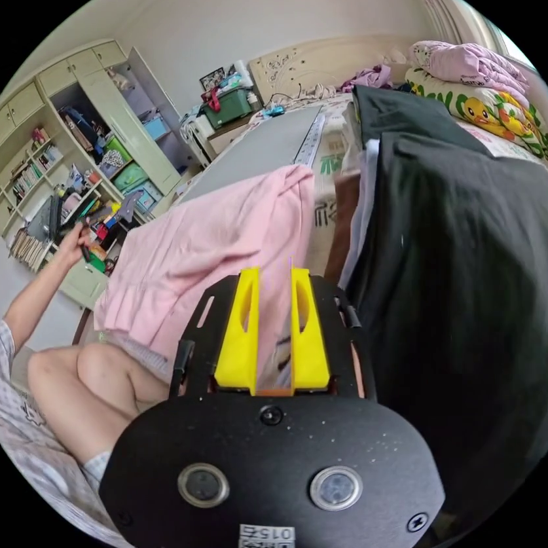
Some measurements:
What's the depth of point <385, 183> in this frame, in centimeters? Roughly 12.6 centimeters
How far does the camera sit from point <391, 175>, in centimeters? Roughly 12.4 centimeters
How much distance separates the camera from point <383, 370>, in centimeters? Roughly 9.2 centimeters
